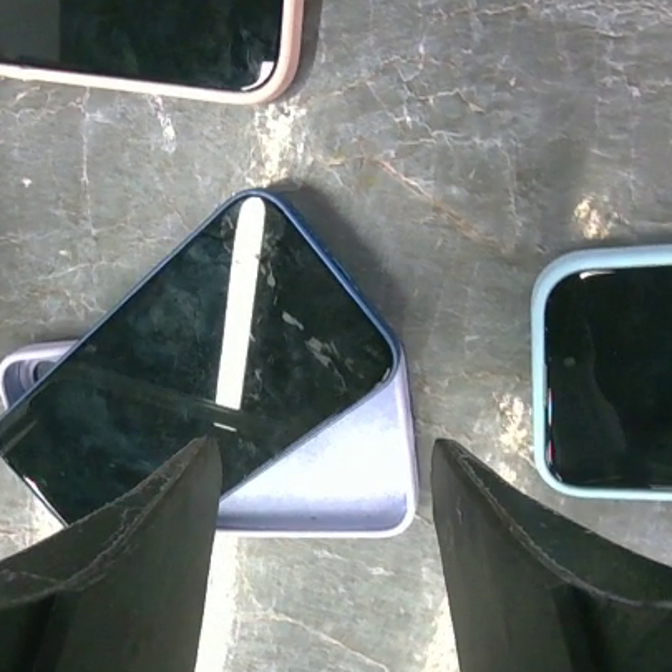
The phone at (194, 30) closer than 0.08 m to the fingertips? no
